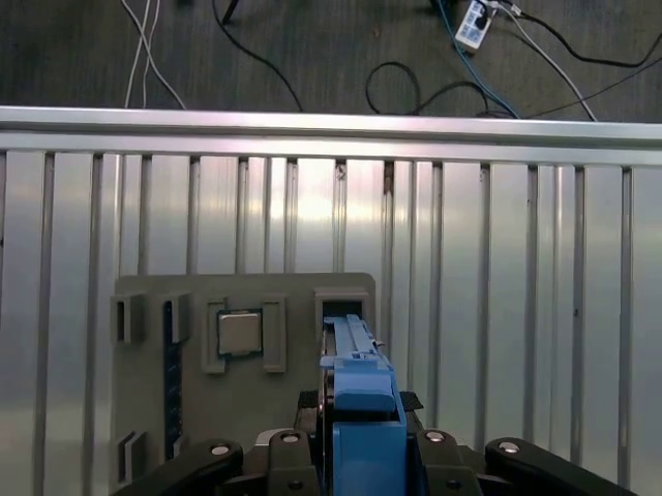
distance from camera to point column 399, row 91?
approximately 118.4 cm
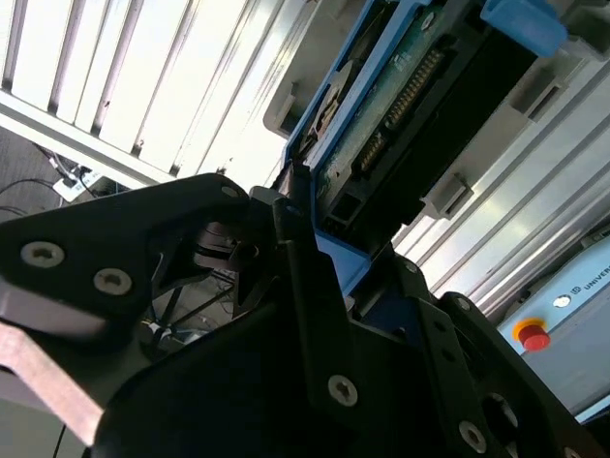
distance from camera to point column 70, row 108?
approximately 35.2 cm
